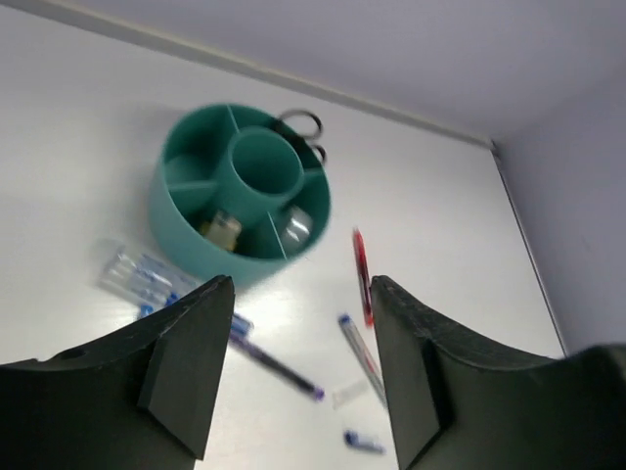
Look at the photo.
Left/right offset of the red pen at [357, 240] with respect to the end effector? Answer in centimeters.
Around 6 centimeters to the right.

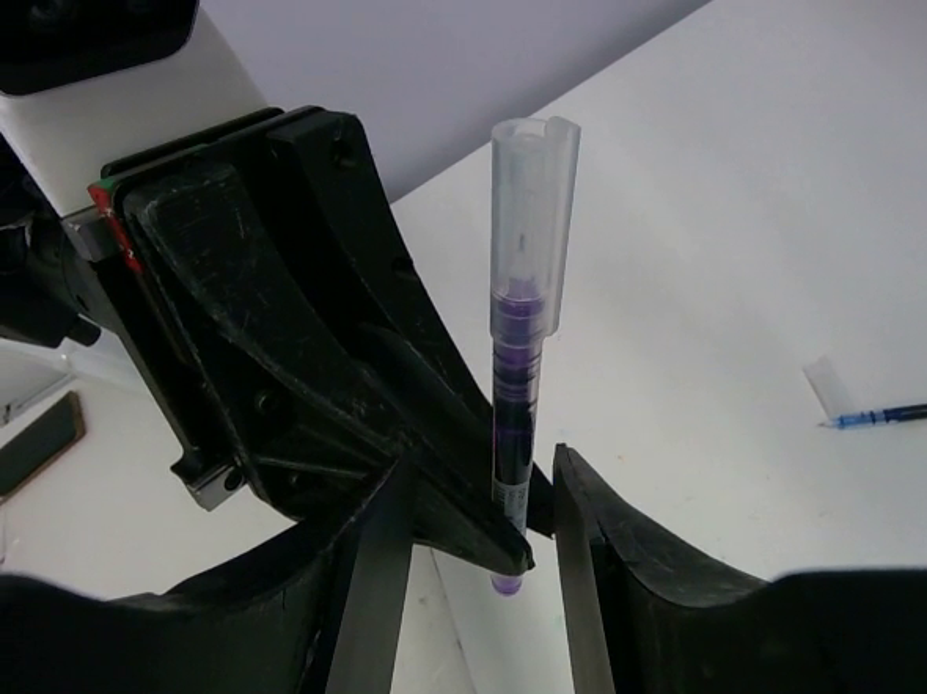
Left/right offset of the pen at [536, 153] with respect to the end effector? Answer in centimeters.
Around 1 centimeter to the right.

